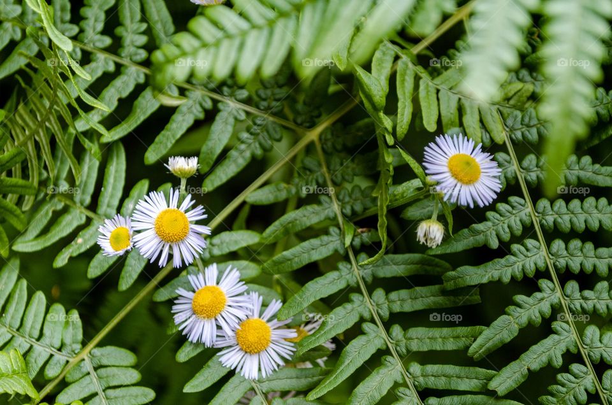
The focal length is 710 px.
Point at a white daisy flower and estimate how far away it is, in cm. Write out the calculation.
Location: (257, 342)
Edge pixels: (238, 372), (282, 304)
Span in pixels = √((282 - 238)² + (372 - 304)²) = 81 px
True span ≈ 2.1 cm
Distance from the camera = focal length · true span / span in pixels = 710 · 2.1 / 81 = 18.4 cm
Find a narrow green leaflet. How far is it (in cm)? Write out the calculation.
Location: (351, 359)
Edge pixels: (312, 398), (378, 329)
Span in pixels = √((378 - 312)² + (398 - 329)²) = 95 px
True span ≈ 2.4 cm
Distance from the camera = focal length · true span / span in pixels = 710 · 2.4 / 95 = 17.9 cm
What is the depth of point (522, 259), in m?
0.179
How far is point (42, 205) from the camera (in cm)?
19.7
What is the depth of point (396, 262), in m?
0.187
